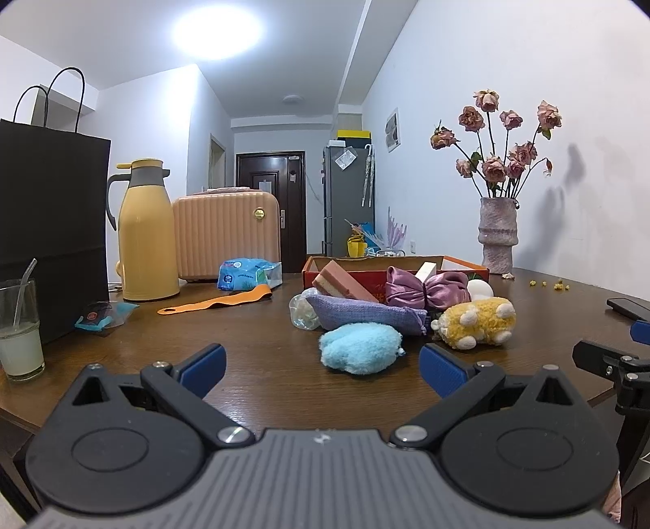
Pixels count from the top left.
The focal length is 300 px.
Operator: Is the distance from the camera to the blue fluffy toy greater than the distance to pixel (544, 153)? True or false?
Robot: False
Operator: Point to a yellow jug, then give the depth in centimetres.
Robot: (144, 232), 56 cm
Operator: Where in the image do you see the lilac cloth pouch, and how far from the camera (in centimetres)?
Robot: (365, 313), 34 cm
Operator: What distance is the purple satin bow from the camera at? Roughly is fine.
Robot: Roughly 38 cm
